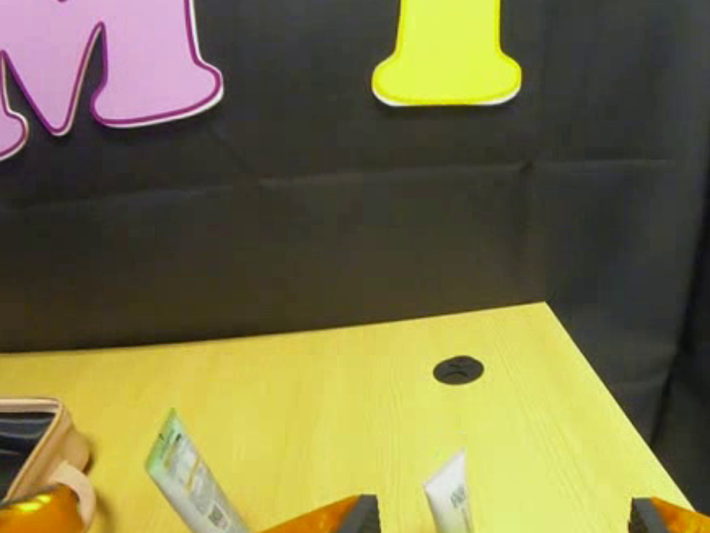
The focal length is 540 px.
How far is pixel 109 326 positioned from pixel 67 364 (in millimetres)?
104

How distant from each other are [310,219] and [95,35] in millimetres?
359

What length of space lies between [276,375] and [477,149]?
0.38 metres

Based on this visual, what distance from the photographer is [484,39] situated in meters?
0.52

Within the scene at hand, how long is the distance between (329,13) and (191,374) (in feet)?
1.61

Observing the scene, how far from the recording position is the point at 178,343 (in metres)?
0.69

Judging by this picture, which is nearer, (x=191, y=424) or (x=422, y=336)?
(x=191, y=424)

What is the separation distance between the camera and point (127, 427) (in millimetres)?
527

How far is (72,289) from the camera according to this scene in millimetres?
638

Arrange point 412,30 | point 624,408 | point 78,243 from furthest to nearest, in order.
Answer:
point 624,408, point 78,243, point 412,30

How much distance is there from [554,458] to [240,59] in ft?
1.75

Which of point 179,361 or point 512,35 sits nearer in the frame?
point 512,35

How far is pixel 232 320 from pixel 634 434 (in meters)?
0.50

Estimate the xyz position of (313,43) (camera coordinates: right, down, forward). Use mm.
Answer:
(-57, -264, 510)

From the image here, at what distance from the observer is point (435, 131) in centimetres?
56.2

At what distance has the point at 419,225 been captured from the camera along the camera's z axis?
0.61m

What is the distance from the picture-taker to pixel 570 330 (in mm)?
698

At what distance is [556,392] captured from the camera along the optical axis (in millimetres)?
478

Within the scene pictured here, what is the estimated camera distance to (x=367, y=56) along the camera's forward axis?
52.0cm

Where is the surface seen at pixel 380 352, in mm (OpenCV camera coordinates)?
(28, 115, 613)

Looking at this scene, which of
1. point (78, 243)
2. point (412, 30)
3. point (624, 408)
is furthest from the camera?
point (624, 408)

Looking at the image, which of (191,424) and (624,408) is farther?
(624,408)

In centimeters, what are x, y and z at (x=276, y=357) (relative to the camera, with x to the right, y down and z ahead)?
(-10.1, 12.4, 63.3)
